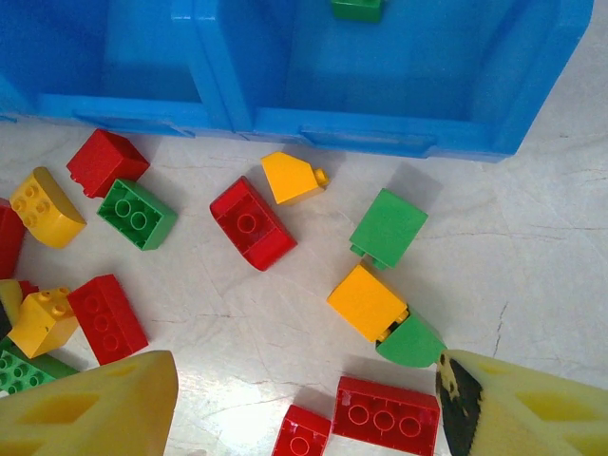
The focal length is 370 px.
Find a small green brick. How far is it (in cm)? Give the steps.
Location: (129, 208)
Endpoints: (109, 192), (165, 237)
Size in pixels = √((165 − 109)² + (237 − 192)²) = 72 px
Actual size ≈ 5.2 cm
Depth = focal length × actual size / size in pixels = 370 × 5.2 / 72 = 26.7 cm
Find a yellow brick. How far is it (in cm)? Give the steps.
Location: (39, 201)
Endpoints: (25, 182), (69, 242)
Size in pixels = √((69 − 25)² + (242 − 182)²) = 74 px
Actual size ≈ 5.8 cm
Depth = focal length × actual size / size in pixels = 370 × 5.8 / 74 = 29.0 cm
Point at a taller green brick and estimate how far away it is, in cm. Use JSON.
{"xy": [364, 14], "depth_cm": 24.5}
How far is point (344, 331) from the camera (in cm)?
26.1
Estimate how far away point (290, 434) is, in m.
0.249
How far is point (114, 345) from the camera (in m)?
0.275
